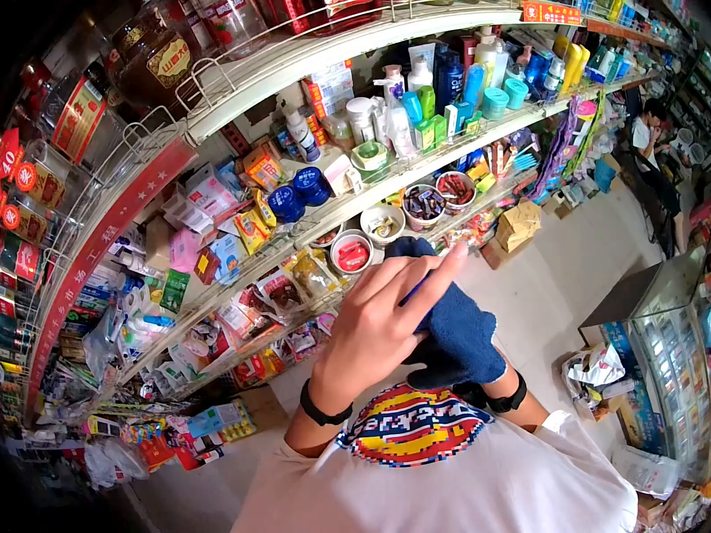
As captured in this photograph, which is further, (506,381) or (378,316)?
(506,381)

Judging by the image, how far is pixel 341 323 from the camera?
0.27 meters

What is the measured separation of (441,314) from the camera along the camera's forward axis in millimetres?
256

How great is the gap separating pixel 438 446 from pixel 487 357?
4.85 inches

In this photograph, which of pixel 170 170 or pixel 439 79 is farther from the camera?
pixel 439 79

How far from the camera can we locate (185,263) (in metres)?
0.62

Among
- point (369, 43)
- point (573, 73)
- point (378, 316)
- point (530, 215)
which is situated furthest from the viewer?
point (530, 215)

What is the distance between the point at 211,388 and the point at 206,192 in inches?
49.30

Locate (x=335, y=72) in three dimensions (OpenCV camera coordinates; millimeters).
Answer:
(-55, -443, 508)

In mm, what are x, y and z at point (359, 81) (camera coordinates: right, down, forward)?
(1, -514, 634)

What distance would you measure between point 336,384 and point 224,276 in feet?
1.57

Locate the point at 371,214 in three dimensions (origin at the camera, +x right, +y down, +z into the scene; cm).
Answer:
(5.8, -18.9, 98.1)

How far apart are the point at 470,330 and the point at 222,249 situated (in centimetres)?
62.0

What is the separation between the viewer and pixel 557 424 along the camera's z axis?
28.9 centimetres

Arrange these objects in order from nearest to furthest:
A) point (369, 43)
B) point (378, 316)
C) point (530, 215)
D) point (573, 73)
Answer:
1. point (378, 316)
2. point (369, 43)
3. point (573, 73)
4. point (530, 215)

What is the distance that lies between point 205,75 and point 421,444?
60.9 centimetres

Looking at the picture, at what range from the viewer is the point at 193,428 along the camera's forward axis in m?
1.03

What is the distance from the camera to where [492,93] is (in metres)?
0.58

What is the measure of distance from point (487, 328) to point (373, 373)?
13.1cm

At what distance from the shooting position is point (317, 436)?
33.5 centimetres

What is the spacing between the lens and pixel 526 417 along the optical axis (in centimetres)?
29.1

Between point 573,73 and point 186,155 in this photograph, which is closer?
point 186,155

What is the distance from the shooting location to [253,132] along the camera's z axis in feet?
2.08
